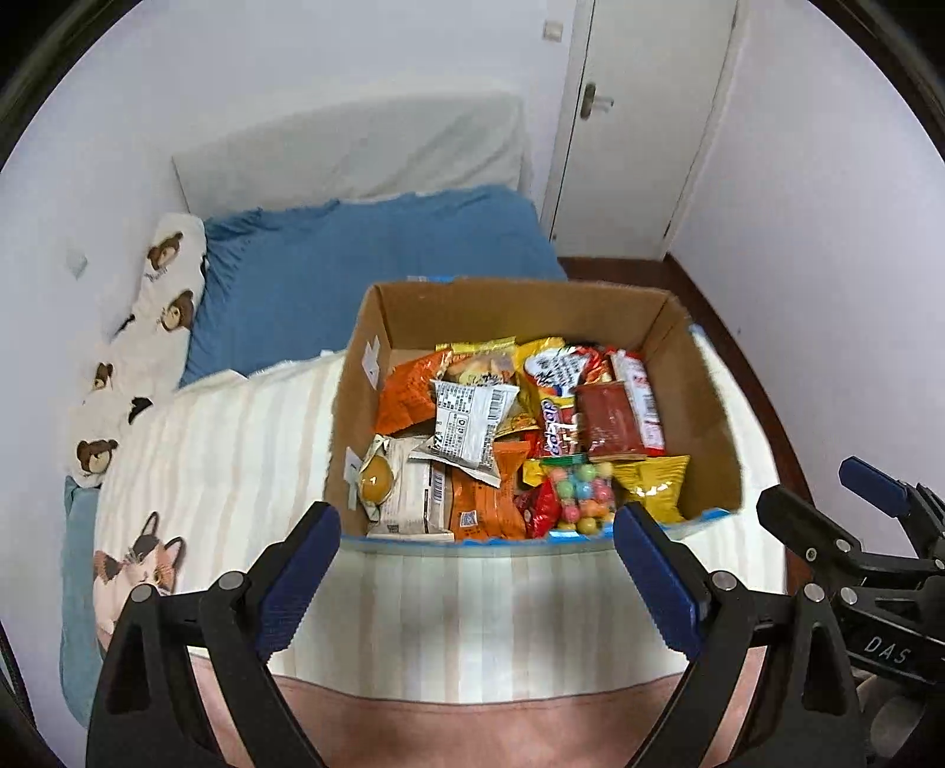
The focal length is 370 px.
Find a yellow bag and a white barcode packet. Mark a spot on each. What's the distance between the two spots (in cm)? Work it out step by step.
Yellow bag: at (653, 485), depth ≈ 31.3 cm
White barcode packet: at (467, 423), depth ≈ 32.8 cm
Difference in the image plane ≈ 18.7 cm
Depth difference = 32.8 - 31.3 = 1.5 cm
Total distance = √(difference in the image plane² + depth difference²) = √(18.7² + 1.5²) = 18.8 cm
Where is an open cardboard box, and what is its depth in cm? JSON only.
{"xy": [703, 408], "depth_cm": 31.6}
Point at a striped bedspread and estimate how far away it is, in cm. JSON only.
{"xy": [237, 461], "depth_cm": 34.2}
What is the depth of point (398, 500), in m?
0.320
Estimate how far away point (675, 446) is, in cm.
35.9
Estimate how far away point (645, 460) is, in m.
0.337
